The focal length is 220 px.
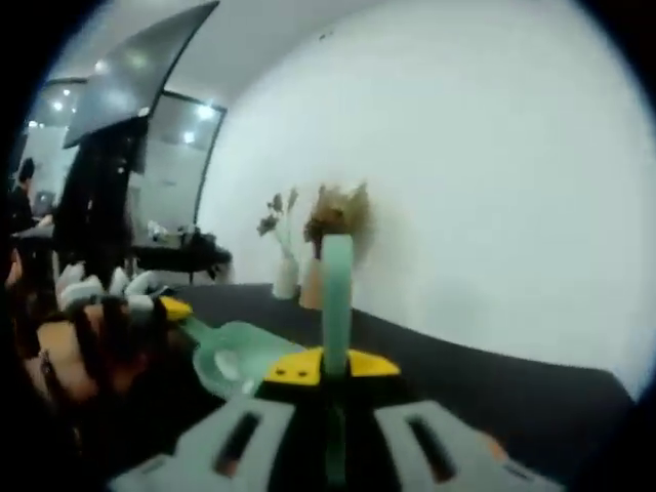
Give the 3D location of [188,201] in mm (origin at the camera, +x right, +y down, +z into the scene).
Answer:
(-1579, -492, 1853)

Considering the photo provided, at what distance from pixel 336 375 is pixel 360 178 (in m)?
0.64

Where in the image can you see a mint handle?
[337, 297]

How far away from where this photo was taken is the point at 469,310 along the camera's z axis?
422 millimetres

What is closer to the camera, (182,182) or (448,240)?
(448,240)

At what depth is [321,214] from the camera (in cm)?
56.7

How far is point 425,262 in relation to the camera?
50.7cm

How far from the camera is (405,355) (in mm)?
368

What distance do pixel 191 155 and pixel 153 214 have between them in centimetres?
75.2

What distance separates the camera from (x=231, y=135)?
1.57 m

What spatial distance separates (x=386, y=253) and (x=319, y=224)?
0.658 feet

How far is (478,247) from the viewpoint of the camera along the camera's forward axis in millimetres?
422

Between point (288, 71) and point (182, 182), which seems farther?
point (182, 182)

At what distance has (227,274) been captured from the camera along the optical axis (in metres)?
1.27

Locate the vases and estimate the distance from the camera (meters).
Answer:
[295,279], 0.626 meters

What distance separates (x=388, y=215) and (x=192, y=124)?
2436mm

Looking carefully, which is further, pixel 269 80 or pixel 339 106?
pixel 269 80

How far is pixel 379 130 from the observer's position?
2.019ft

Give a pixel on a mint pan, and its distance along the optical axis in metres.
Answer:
(231, 354), 0.214 metres

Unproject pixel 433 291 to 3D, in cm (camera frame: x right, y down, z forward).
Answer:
(23.8, 10.9, 48.8)
